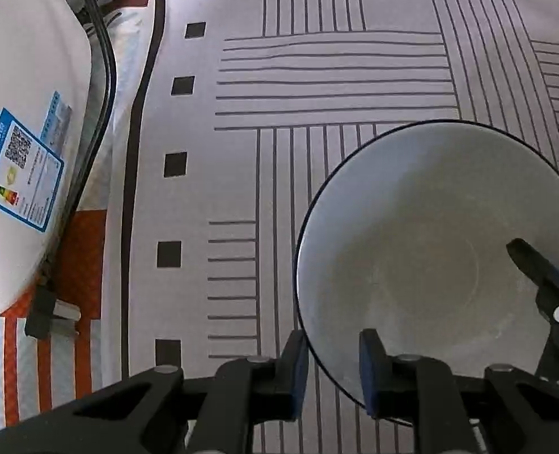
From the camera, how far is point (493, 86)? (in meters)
about 0.227 metres
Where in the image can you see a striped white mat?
(326, 50)
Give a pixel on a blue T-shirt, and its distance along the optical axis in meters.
There isn't a blue T-shirt in this view.
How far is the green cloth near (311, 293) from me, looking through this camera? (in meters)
I can't find the green cloth in this picture.
